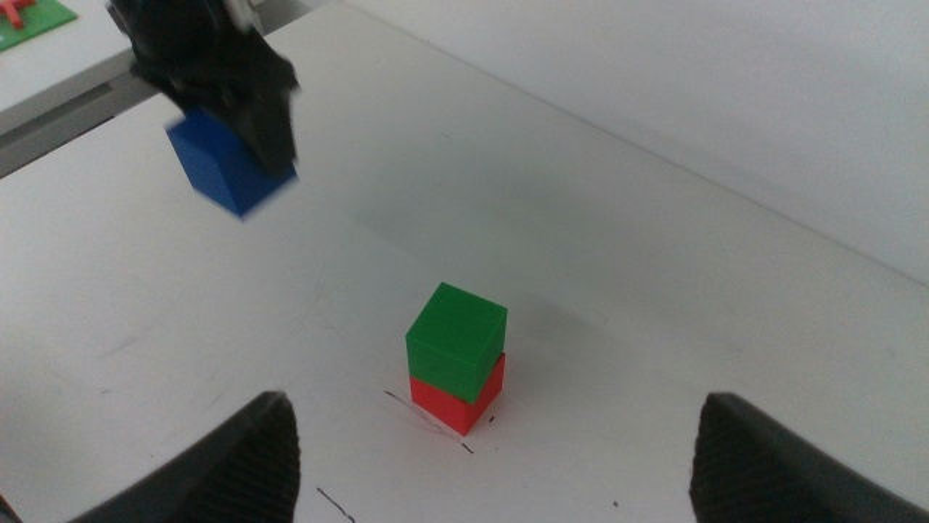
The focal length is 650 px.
In the camera image, is it false that the green cube seen at (456, 333) isn't on the blue cube seen at (227, 176)'s right? Answer: Yes.
If the wrist camera rolled 180 degrees about its lens axis, on which side of the green cube seen at (456, 333) would the blue cube seen at (227, 176) appear, right or left? Answer: Right.
Which of the blue cube seen at (227, 176) or the green cube seen at (456, 333) survives longer if the picture is cropped upward from its bottom? Answer: The blue cube.
